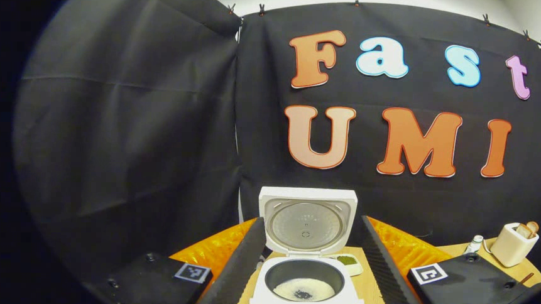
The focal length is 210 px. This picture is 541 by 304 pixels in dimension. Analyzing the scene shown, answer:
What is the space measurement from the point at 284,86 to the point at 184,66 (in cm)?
50.5

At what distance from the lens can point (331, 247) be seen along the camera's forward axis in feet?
1.664

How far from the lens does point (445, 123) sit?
0.602 meters

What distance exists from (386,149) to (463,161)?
0.388 metres

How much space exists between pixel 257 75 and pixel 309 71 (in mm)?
296

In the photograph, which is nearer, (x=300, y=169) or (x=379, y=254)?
(x=379, y=254)

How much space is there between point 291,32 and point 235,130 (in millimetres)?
684

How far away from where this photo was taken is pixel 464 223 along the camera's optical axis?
0.566 meters

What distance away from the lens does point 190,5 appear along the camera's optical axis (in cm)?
64.8

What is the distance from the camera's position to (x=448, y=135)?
0.600 m

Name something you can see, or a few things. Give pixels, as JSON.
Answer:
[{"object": "rice cooker", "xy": [306, 294]}]

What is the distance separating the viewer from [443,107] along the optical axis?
23.57 inches

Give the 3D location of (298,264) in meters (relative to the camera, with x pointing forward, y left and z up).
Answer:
(0.511, -0.064, -0.385)

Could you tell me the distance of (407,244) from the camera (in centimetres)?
9.0

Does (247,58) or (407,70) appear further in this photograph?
(247,58)

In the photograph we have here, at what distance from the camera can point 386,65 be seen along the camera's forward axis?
0.705m

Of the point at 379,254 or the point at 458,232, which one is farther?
the point at 458,232

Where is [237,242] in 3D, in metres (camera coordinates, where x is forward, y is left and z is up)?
(0.122, 0.025, -0.069)
